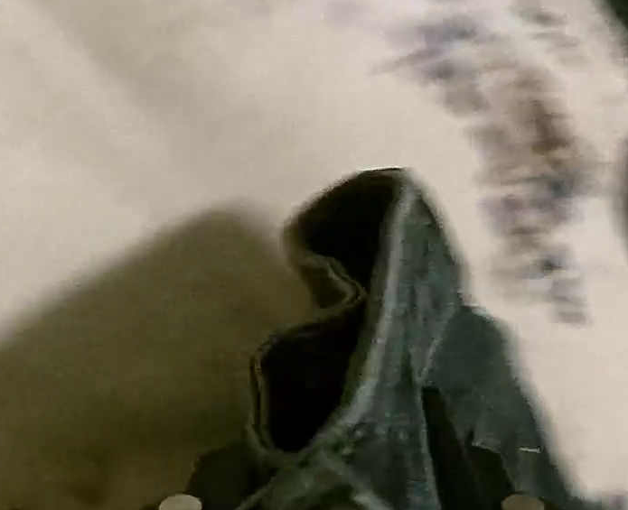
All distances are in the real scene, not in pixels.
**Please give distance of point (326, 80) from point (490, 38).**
Approximately 209 mm

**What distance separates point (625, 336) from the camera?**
Approximately 313 mm

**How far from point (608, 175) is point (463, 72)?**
Approximately 170 mm

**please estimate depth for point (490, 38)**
Approximately 388 mm

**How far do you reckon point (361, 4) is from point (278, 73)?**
Approximately 104 mm

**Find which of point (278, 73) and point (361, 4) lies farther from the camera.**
Point (361, 4)

